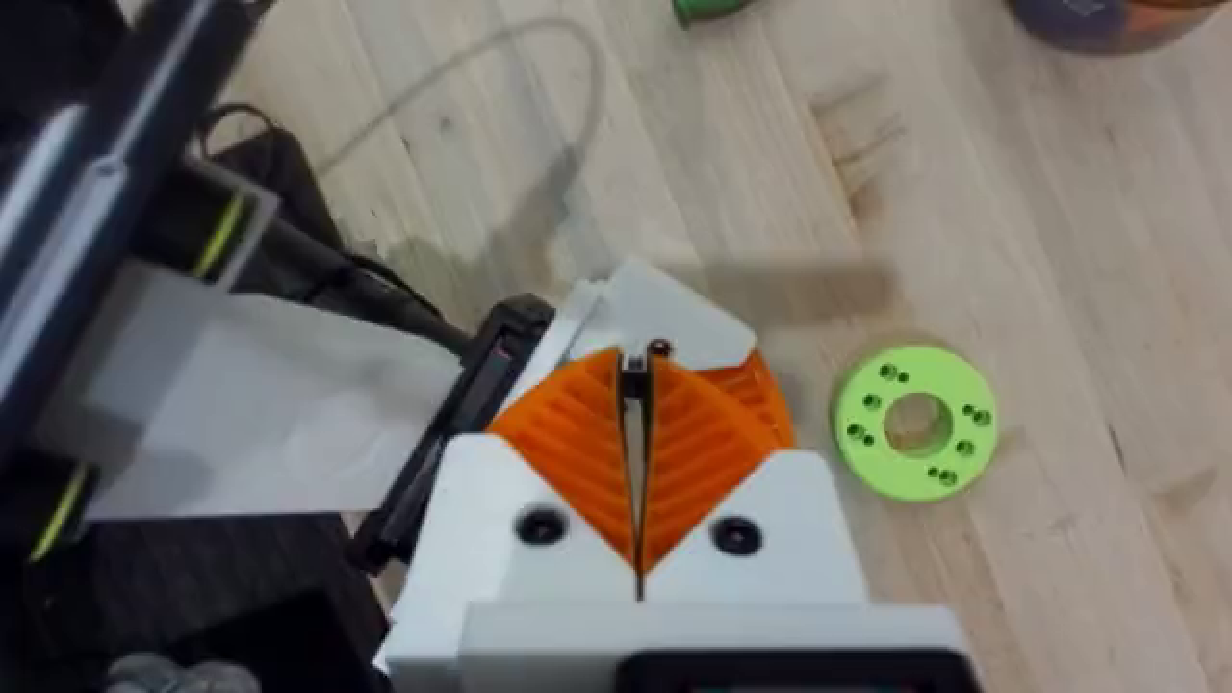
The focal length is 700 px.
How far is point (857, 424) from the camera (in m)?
0.405
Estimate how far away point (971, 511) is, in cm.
41.6
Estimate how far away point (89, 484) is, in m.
0.140
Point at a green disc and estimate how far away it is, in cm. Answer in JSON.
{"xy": [921, 472], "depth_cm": 40.2}
